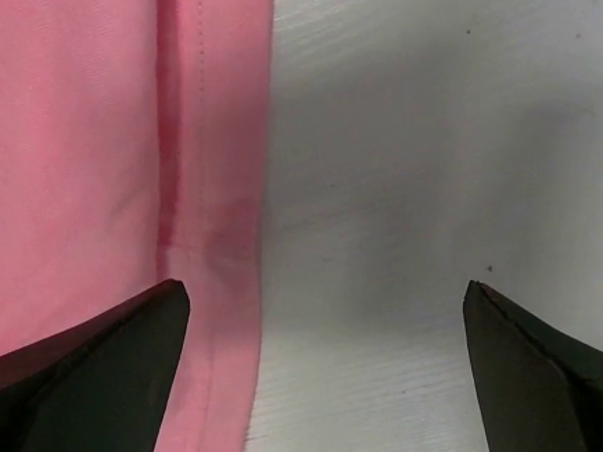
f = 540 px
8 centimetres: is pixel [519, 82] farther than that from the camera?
yes
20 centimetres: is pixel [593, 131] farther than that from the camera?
no
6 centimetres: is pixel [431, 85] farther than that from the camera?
yes
